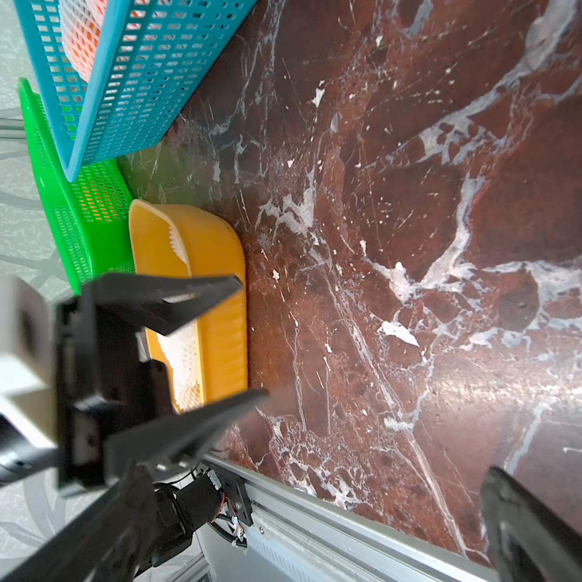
Operator: how far forward along the gripper's pointing direction is the blue perforated plastic basket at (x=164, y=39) relative to the finger tips
Tell me briefly.
Robot: 0.212 m.
Operator: how far forward along the gripper's pointing direction is the yellow tray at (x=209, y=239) relative to the finger tips
Tell me briefly.
Robot: 0.227 m.
Operator: What move in the plane normal to the approach direction makes the tool tip face the blue perforated plastic basket head-on? Reply in plain English.
Robot: Needs 0.106 m left and 0.133 m up to point at the blue perforated plastic basket.
Operator: How far to the side of the end effector does the yellow tray lie? Tell me briefly.
Robot: My estimate is 0.099 m left.
